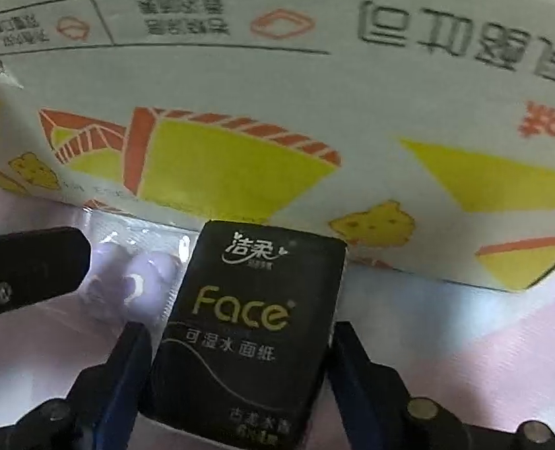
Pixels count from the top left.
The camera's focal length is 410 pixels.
Q: Of the two, the point at (101, 201) and the point at (385, 356), which is closest to the camera? Tell me briefly.
A: The point at (385, 356) sits closer.
Q: If I'm looking through this camera, how far away is the point at (344, 256)? Tell me briefly.
A: The point at (344, 256) sits about 11.6 cm away.
Q: What distance is the point at (369, 298) from the camera at? Tell me briefly.
A: 13.4 cm from the camera.
Q: Estimate, in the real 3D scene, the distance from the point at (101, 201) to the point at (517, 362). Tell me briefly.
A: It's about 16.3 cm.
